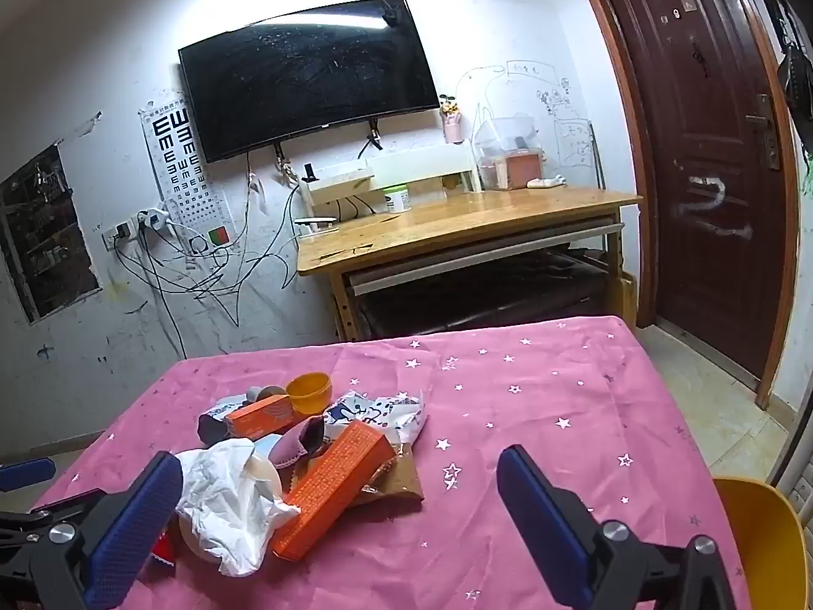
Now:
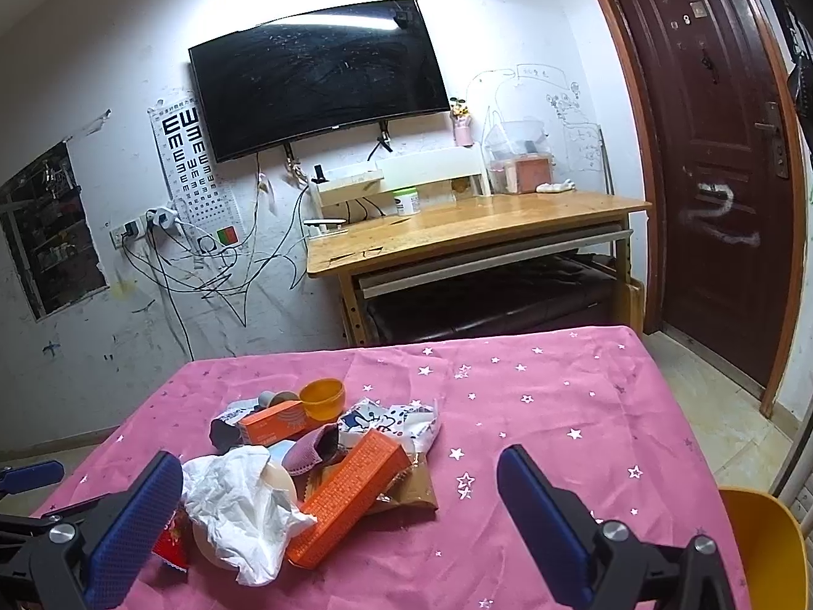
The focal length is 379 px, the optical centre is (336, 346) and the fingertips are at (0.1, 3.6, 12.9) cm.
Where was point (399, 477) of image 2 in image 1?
[384, 468]
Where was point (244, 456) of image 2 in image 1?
[229, 448]
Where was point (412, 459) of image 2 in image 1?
[396, 450]
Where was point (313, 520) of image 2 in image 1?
[296, 511]
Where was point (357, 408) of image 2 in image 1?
[343, 401]
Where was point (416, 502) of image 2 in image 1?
[402, 492]
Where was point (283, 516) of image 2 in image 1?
[265, 506]
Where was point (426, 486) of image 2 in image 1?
[411, 477]
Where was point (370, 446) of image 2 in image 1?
[353, 437]
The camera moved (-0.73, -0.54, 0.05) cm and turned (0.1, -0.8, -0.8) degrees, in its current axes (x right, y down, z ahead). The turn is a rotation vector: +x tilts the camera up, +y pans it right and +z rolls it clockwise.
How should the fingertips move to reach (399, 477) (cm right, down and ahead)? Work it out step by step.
In image 1: (384, 468)
Lens distortion: too large to triangulate
Depth ≈ 22.1 cm
Right of the camera ≈ 3.9 cm
Down from the camera ≈ 8.1 cm
From the fingertips = (right, down, depth) - fingertips = (3.9, 8.1, 22.1) - (0.1, 3.6, 12.9) = (3.8, 4.5, 9.2) cm
Between the fingers? no
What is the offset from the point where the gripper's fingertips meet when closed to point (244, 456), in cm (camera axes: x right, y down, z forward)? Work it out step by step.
In image 1: (229, 448)
Lens distortion: too large to triangulate
Depth ≈ 22.1 cm
Right of the camera ≈ -5.7 cm
Down from the camera ≈ 6.7 cm
From the fingertips = (right, down, depth) - fingertips = (-5.7, 6.7, 22.1) - (0.1, 3.6, 12.9) = (-5.8, 3.1, 9.2) cm
Between the fingers? no
